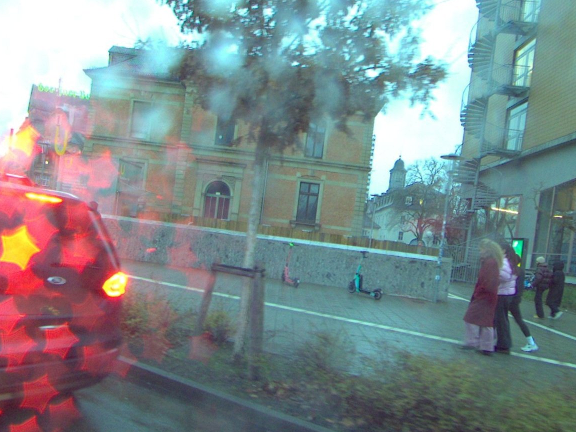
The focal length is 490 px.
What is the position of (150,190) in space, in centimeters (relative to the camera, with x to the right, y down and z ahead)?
(-963, -169, 3412)

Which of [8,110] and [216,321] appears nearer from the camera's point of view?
[216,321]

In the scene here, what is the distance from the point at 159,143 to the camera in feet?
113

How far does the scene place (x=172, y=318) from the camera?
6.87 metres

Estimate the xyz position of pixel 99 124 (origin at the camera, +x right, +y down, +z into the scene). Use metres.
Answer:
(-13.29, -6.21, 34.30)

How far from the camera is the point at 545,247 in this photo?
27627 millimetres

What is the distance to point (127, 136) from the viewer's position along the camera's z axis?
113ft

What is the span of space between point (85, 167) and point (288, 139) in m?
21.8

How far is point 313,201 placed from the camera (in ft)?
129

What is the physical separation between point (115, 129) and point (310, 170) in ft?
45.6

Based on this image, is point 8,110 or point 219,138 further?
point 219,138

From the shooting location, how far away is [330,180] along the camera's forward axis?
3424cm

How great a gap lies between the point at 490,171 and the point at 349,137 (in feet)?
106

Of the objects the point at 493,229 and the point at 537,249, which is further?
the point at 493,229

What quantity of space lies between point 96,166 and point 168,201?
926cm

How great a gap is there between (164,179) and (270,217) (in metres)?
7.82

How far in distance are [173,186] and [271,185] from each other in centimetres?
687

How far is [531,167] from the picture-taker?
29.4 meters

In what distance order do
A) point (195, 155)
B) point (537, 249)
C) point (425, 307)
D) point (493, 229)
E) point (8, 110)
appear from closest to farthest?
point (8, 110) → point (425, 307) → point (537, 249) → point (493, 229) → point (195, 155)

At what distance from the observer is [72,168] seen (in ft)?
82.7

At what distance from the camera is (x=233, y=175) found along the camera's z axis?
109 feet

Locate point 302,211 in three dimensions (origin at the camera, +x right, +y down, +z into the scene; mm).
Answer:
(948, -248, 34380)

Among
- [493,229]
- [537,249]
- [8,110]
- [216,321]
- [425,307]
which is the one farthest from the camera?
[493,229]
